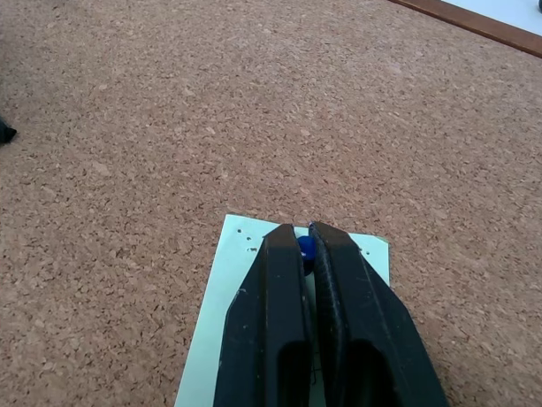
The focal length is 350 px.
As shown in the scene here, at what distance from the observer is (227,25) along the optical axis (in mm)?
174

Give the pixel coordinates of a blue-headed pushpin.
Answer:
[306, 246]

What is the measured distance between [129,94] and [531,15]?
0.233 meters

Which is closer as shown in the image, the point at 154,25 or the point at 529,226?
the point at 529,226

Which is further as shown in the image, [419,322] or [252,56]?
[252,56]

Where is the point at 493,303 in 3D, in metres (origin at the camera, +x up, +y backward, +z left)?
(-0.028, -0.097, -0.063)

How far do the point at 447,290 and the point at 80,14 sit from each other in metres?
0.205

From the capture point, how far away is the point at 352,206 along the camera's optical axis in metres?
0.114

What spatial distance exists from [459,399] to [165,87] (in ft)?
0.470

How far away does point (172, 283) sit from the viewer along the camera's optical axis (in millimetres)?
95

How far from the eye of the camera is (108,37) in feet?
0.533

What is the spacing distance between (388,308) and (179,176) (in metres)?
0.079

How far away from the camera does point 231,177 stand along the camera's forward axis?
117 mm

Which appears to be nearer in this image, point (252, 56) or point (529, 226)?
point (529, 226)

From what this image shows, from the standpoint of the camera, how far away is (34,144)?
0.121 meters

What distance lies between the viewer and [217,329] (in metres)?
0.088

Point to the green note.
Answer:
(220, 331)

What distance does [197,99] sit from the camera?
14.0 centimetres

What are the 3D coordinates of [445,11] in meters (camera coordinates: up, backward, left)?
(0.108, -0.194, -0.098)
